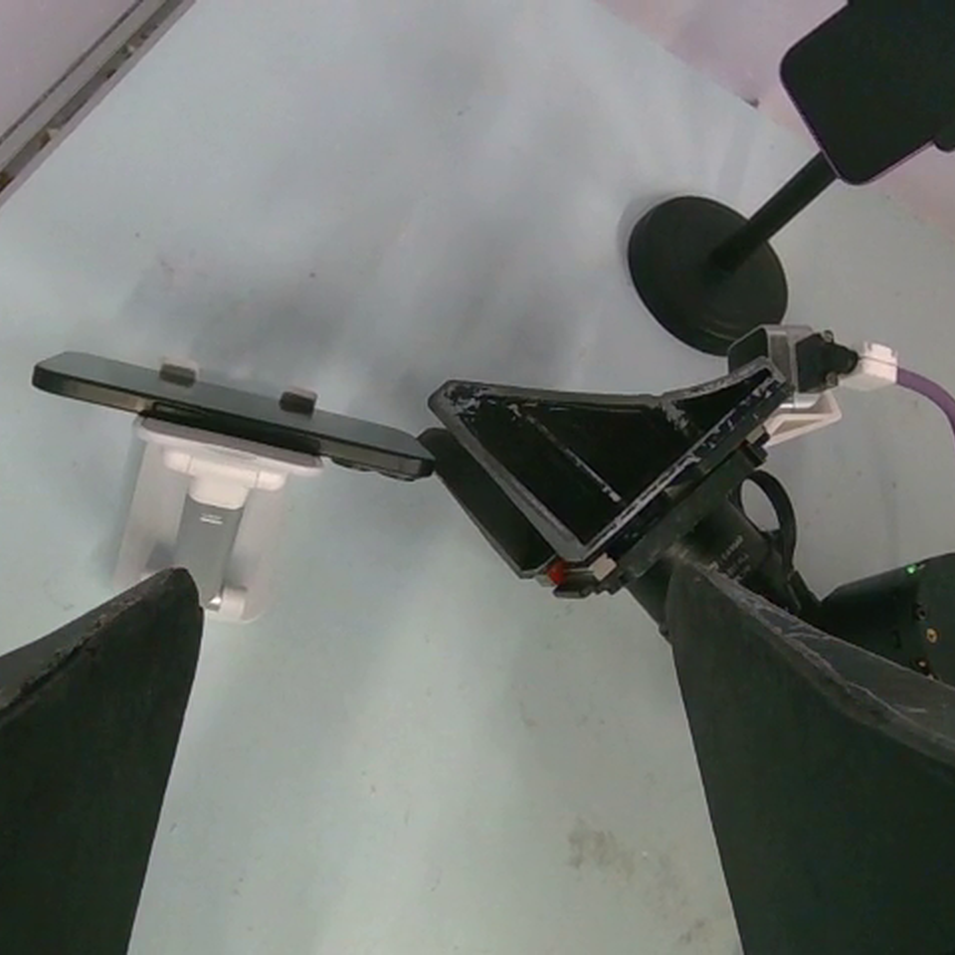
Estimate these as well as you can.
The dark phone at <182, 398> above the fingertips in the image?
Yes
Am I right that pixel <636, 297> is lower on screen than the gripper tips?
No
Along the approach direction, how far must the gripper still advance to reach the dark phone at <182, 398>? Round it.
0.14 meters
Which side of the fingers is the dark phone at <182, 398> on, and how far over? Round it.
Left 0.09 meters
